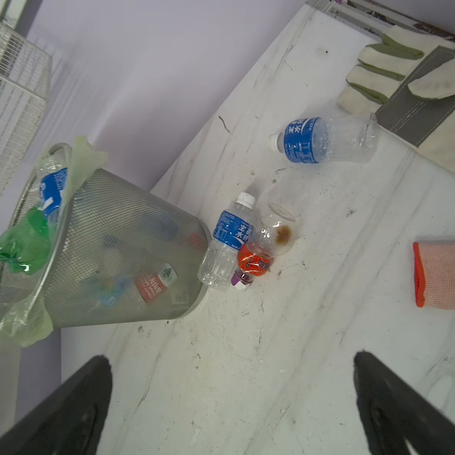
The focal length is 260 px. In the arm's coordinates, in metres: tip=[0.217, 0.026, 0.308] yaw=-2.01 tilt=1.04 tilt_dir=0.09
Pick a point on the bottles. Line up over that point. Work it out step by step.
Bottles: pixel (228, 240)
Spot straight below the gripper: (386, 337)
Error right in the image ≈ -0.193 m
Error up in the image ≈ 0.138 m
Image right, in the arm's axes = (cos(yaw), sin(yaw)) = (cos(-2.01), sin(-2.01)) = (-0.425, -0.905)
Image up, in the arm's axes = (-sin(yaw), cos(yaw)) = (0.905, -0.425)
Move = error right × image right + error up × image up = -0.193 × (-0.425, -0.905) + 0.138 × (0.905, -0.425) = (0.207, 0.116) m
New position = tip + move = (0.217, 0.026) + (0.207, 0.116) = (0.424, 0.142) m
Distance to move = √(0.207² + 0.116²) = 0.237 m
Lined up to begin with (within 0.02 m)? 0.237 ≥ 0.02, so no
